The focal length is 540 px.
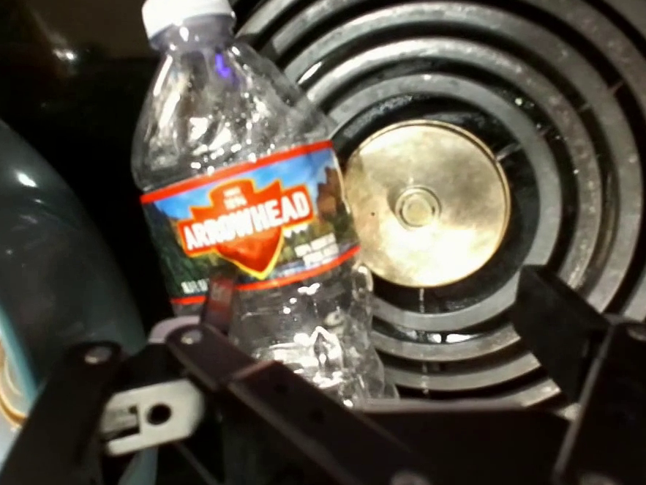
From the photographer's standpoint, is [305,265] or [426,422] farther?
[305,265]

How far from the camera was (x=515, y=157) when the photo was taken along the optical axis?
201 mm

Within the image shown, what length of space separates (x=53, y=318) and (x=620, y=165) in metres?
0.19

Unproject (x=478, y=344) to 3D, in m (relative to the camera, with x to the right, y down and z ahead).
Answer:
(0.059, 0.039, 0.213)

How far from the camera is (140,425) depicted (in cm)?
11.0

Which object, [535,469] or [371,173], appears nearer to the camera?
[535,469]

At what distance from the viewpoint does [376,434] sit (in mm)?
80

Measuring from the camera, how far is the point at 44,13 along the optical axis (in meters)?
0.24

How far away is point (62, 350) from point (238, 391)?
6.5cm

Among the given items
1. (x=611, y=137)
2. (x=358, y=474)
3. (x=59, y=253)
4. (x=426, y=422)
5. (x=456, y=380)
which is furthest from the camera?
(x=456, y=380)

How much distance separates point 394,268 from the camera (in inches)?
8.48

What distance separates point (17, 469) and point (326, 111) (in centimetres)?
16.4

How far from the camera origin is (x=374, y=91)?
20.4 cm

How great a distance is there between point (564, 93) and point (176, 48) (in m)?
0.13

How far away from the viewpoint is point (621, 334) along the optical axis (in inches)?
4.92

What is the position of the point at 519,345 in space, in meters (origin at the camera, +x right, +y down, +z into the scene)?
(0.075, 0.040, 0.213)

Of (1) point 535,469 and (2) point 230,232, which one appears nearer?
(1) point 535,469

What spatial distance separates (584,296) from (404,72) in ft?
0.35

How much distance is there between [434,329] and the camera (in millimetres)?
216

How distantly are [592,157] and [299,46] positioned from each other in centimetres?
11.4

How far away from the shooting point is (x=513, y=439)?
0.304ft

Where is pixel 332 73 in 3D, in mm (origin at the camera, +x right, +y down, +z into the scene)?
(3, -64, 204)

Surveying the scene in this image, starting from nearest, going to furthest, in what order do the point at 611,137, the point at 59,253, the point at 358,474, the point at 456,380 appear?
1. the point at 358,474
2. the point at 59,253
3. the point at 611,137
4. the point at 456,380
